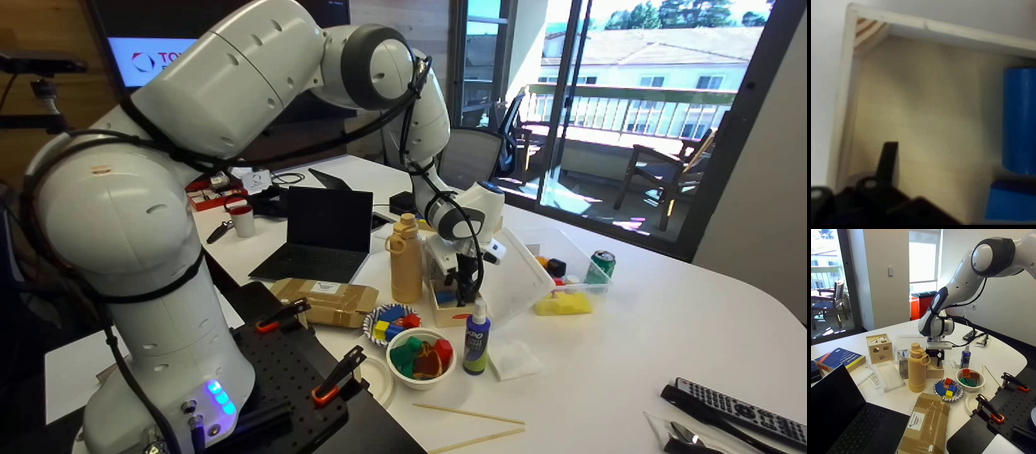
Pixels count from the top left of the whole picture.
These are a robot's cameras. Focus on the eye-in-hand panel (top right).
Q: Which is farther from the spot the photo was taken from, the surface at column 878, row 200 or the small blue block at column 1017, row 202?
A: The small blue block at column 1017, row 202.
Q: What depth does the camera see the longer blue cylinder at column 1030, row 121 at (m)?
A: 0.176 metres.
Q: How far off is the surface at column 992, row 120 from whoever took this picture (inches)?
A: 7.9 inches.
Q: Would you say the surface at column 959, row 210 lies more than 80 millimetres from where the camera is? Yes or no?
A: Yes.
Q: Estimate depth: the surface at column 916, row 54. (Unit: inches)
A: 7.4 inches.
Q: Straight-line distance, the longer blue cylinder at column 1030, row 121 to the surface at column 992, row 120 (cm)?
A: 2.8 centimetres.
